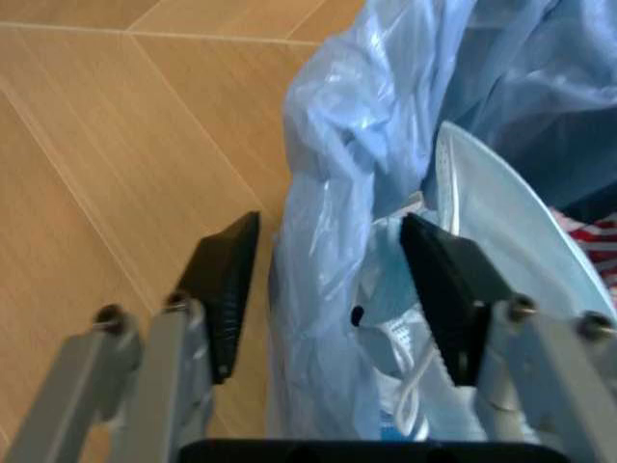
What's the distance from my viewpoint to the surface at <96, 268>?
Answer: 33.7 cm.
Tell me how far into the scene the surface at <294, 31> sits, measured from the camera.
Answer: 42.8 cm.
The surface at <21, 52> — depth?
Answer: 39.0 cm.
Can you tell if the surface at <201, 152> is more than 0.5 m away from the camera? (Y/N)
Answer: N.
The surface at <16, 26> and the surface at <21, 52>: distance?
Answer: 3.3 cm.
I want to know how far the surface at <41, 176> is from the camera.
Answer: 35.5 cm.
